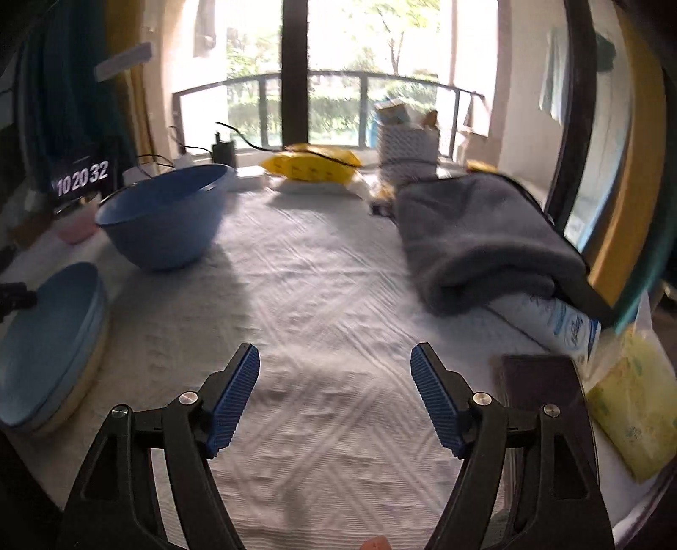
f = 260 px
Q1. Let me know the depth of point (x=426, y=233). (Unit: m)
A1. 0.245

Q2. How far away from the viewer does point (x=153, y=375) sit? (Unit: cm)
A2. 14.1

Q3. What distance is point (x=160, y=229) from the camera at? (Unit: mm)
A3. 184

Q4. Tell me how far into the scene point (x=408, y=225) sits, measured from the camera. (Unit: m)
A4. 0.266

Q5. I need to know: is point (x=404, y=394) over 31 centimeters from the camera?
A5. No

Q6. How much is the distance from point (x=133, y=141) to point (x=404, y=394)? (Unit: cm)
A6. 69.6

